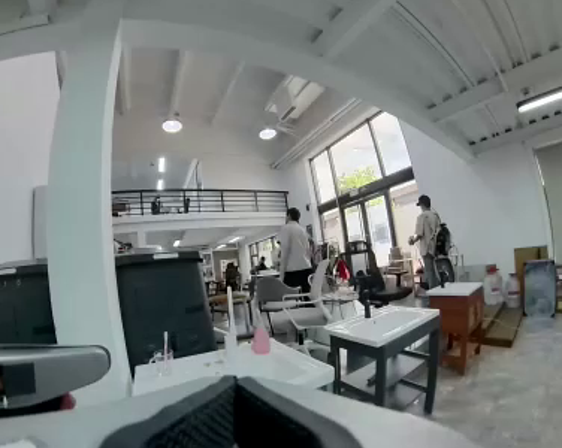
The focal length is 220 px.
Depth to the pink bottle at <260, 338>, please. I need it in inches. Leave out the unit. 38.2
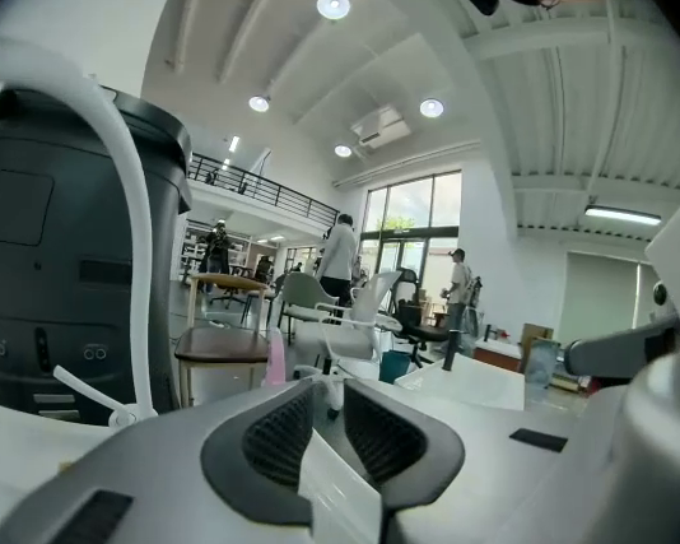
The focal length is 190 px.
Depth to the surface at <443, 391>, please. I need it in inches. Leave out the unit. 21.0
